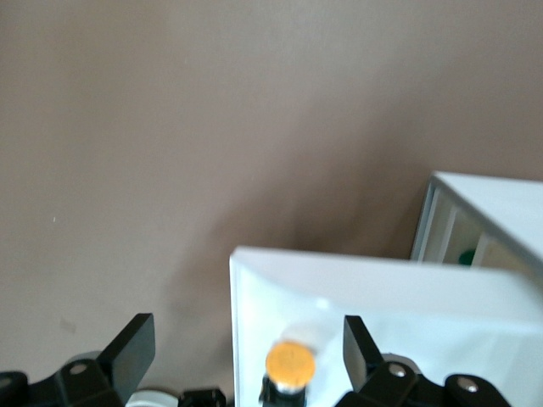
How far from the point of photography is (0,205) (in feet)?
1.677

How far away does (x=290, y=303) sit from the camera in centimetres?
25.2

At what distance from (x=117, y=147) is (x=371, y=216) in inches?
14.21

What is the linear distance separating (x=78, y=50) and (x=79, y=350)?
0.526 meters

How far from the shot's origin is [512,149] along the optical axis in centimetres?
39.1

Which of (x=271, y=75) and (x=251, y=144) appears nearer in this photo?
(x=271, y=75)

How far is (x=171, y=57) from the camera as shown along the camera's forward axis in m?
0.399

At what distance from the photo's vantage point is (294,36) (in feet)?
1.229

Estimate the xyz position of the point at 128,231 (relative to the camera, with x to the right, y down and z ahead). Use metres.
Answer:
(-0.222, 0.042, 0.501)

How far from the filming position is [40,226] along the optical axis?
51.8 centimetres

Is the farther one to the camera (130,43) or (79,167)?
(79,167)

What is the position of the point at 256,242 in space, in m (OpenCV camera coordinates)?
(-0.025, 0.056, 0.482)

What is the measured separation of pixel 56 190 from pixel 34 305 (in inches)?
9.71

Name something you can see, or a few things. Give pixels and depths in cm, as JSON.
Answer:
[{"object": "button cap", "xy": [290, 362], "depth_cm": 25.4}]

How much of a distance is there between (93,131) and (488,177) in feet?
1.705

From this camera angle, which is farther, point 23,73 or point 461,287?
point 23,73

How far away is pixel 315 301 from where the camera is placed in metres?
0.207

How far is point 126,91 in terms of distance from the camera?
422mm
